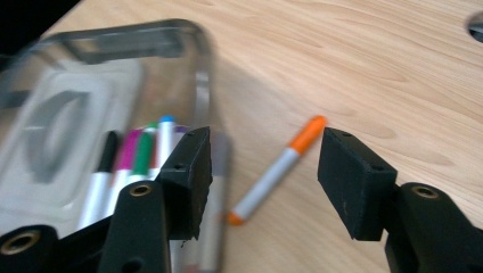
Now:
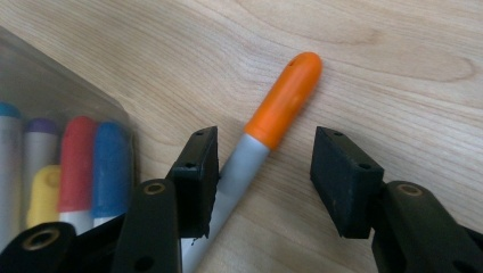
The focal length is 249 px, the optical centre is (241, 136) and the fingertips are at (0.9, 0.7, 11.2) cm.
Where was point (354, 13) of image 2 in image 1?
[344, 100]
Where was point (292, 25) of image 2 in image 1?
[314, 101]
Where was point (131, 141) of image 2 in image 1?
[226, 148]
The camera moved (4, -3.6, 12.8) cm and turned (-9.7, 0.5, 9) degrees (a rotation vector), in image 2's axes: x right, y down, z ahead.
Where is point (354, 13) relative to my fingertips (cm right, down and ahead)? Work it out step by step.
Same point in image 1: (344, 100)
Lens distortion: small
Corrected for the turn = (344, 100) rotated by (9.7, -0.5, -9) degrees = (336, 39)
Parallax in y = 39 - 13 = 26 px
Pixels from centre = 39 - 136 = -97 px
Depth = (focal length · move down - pixels from centre · move ahead) / parallax = (249 · (-3.6) - (-97) · 12.8) / 26 = (-896.4 - (-1241.6)) / 26 = 345.2 / 26 = 13.3 cm
Right of the camera = (x - centre x) · depth / focal length = (354 - 241) · 13.3 / 249 = 6.0 cm
Down from the camera = (y - centre y) · depth / focal length = (13 - 136) · 13.3 / 249 = -6.6 cm
From the fingertips = (right, down, depth) - fingertips = (6.0, -6.6, 13.3) - (0.9, 0.7, 11.2) = (5.1, -7.3, 2.1) cm
Between the fingers? no
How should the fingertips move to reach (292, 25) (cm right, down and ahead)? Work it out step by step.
Same point in image 1: (314, 101)
Lens distortion: small
Corrected for the turn = (314, 101) rotated by (9.7, -0.5, -9) degrees = (305, 45)
Parallax in y = 45 - 25 = 20 px
Pixels from centre = 45 - 136 = -91 px
Depth = (focal length · move down - pixels from centre · move ahead) / parallax = (249 · (-3.6) - (-91) · 12.8) / 20 = (-896.4 - (-1164.8)) / 20 = 268.4 / 20 = 13.4 cm
Right of the camera = (x - centre x) · depth / focal length = (292 - 241) · 13.4 / 249 = 2.7 cm
Down from the camera = (y - centre y) · depth / focal length = (25 - 136) · 13.4 / 249 = -6.0 cm
From the fingertips = (right, down, depth) - fingertips = (2.7, -6.0, 13.4) - (0.9, 0.7, 11.2) = (1.8, -6.7, 2.2) cm
Between the fingers? no
